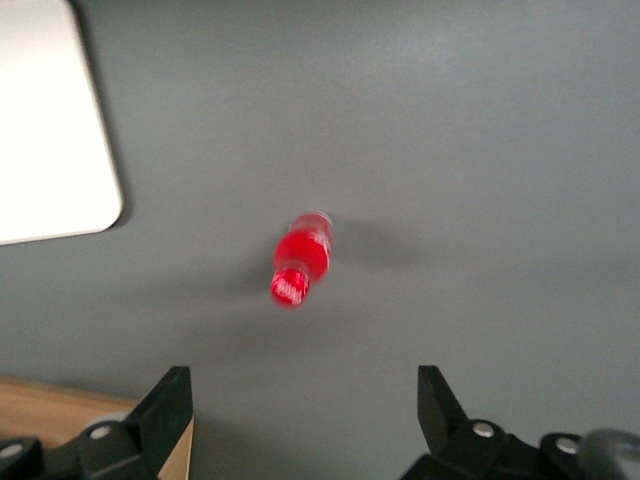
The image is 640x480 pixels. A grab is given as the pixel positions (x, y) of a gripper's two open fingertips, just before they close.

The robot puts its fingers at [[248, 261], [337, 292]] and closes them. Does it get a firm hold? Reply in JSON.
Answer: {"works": true}

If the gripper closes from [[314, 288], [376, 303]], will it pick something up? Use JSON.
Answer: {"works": false, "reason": "finger_hits_object"}

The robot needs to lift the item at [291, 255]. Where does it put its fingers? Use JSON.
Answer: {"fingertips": [[265, 258], [327, 277]]}

